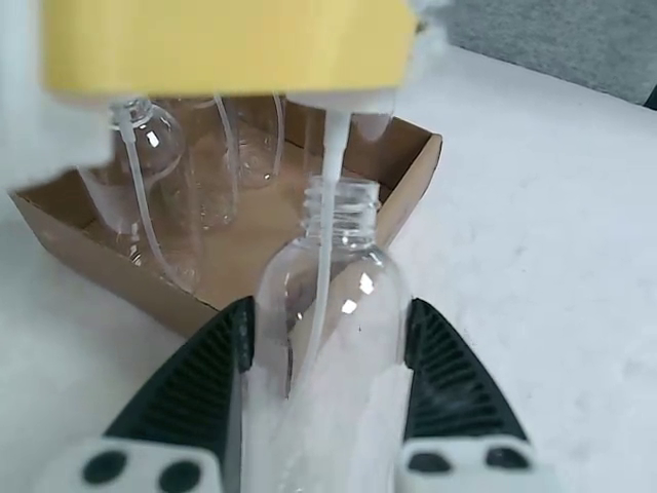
quick q: the spot at [435, 365] farther from cam than the spot at [383, 304]?
Nope
quick q: the spot at [564, 277] farther from cam than the bottle at [332, 300]?
Yep
quick q: the spot at [620, 210] farther from cam than the spot at [509, 387]?
Yep
quick q: the spot at [397, 236] farther from cam than the spot at [356, 351]?
Yep
